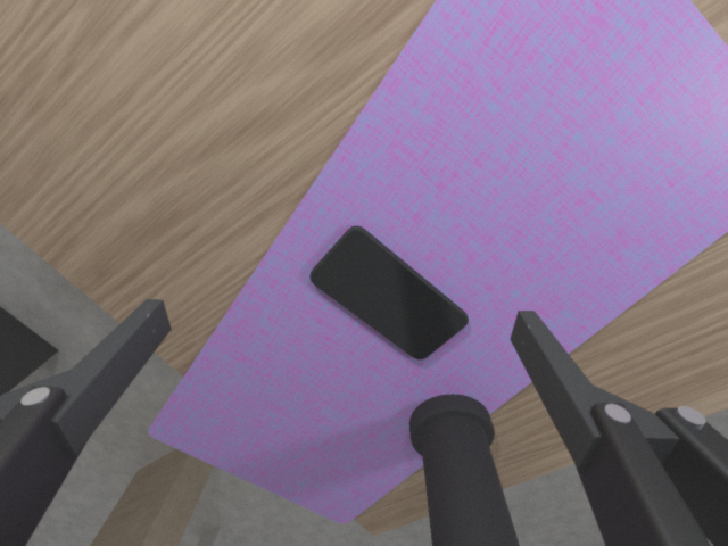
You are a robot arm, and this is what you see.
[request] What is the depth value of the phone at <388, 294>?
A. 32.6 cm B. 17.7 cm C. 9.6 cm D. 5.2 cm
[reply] A.
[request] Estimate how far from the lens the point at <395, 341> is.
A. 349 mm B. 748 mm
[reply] A.
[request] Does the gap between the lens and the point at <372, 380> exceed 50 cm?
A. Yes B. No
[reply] B.
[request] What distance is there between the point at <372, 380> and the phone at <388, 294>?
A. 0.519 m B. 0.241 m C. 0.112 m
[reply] C.
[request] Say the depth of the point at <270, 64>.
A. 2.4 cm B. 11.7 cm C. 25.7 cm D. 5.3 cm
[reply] C.
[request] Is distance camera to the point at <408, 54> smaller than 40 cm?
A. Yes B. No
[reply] A.
